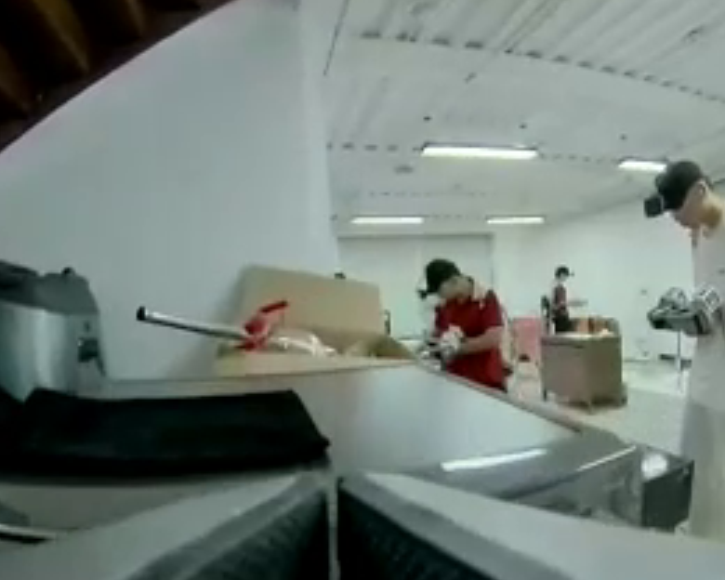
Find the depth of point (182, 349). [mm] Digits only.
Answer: 1601
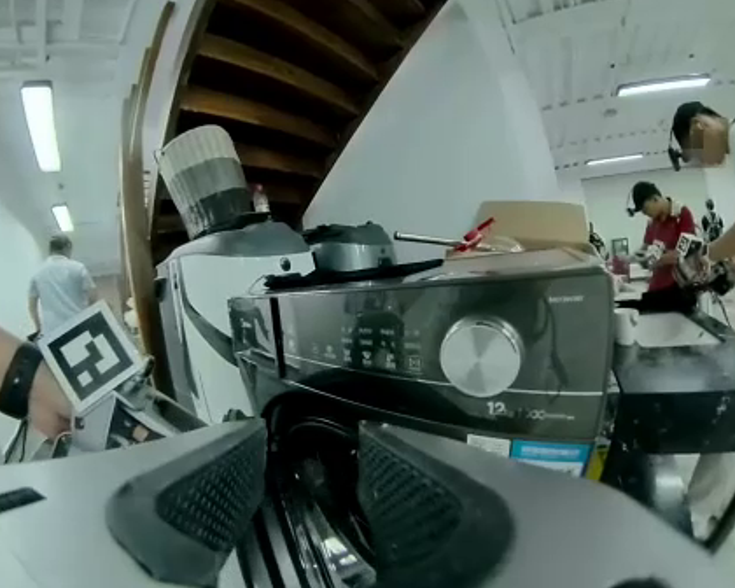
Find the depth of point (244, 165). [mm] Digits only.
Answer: 1420
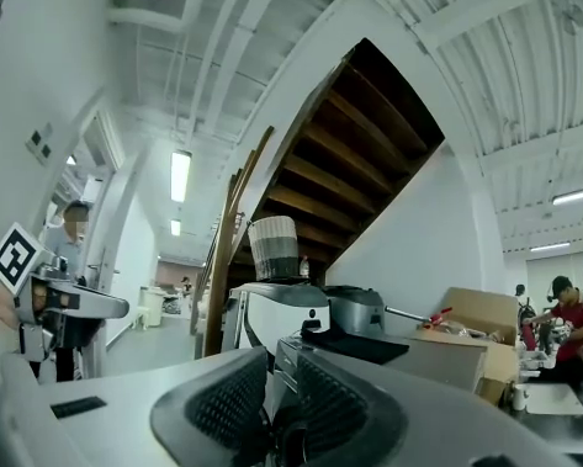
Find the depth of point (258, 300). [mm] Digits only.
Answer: 1003
